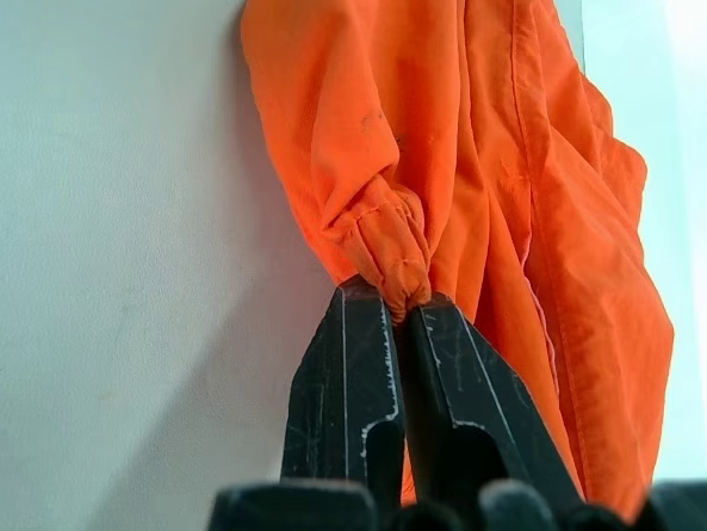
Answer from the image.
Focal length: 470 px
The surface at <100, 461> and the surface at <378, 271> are 6.8 cm apart.
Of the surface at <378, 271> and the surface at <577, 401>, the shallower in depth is the surface at <378, 271>.
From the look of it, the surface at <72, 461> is 9.1 cm from the camera.
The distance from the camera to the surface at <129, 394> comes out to 9.9 cm.
